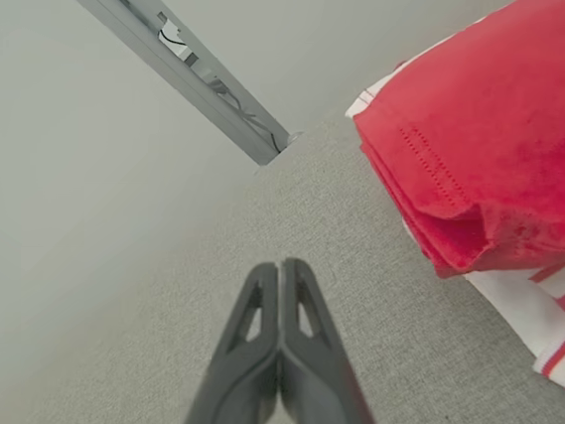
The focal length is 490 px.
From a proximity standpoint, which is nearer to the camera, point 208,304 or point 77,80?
point 208,304

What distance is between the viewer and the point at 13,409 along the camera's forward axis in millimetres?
550

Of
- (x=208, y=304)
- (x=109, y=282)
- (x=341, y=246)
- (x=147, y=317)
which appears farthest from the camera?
(x=109, y=282)

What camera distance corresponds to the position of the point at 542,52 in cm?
19.3

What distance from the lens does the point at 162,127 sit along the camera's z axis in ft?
2.45

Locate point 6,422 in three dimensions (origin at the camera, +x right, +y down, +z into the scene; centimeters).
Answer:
(-31.6, 24.0, 53.8)

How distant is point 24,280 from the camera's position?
2.757 feet

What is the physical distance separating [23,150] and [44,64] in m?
0.14

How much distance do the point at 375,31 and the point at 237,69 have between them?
0.21 m

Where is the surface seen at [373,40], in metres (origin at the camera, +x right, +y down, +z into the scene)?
(0.132, -0.252, 0.730)

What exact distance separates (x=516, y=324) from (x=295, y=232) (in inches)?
7.19

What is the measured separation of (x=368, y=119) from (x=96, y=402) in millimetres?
333

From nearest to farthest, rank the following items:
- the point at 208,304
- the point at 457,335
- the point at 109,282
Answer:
the point at 457,335, the point at 208,304, the point at 109,282

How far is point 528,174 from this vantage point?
0.17 meters

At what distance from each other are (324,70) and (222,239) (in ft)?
1.34

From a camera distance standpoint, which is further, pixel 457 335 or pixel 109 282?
pixel 109 282

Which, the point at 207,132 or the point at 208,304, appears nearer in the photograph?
the point at 208,304

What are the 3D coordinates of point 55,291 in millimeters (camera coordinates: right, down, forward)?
(-409, 142, 862)

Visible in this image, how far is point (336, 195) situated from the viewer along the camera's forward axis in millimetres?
350

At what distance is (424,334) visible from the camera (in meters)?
0.23

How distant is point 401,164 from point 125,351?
0.33 m

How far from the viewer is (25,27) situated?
64.7 centimetres

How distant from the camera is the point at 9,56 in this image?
0.66m
